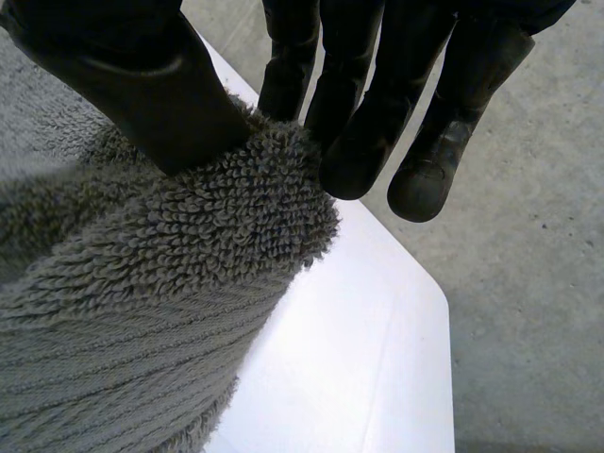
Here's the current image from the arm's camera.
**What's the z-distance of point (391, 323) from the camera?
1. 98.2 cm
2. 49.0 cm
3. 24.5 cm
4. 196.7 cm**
2.

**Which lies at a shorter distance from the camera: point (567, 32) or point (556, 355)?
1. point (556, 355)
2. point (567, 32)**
2.

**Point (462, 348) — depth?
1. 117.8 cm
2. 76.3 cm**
2.

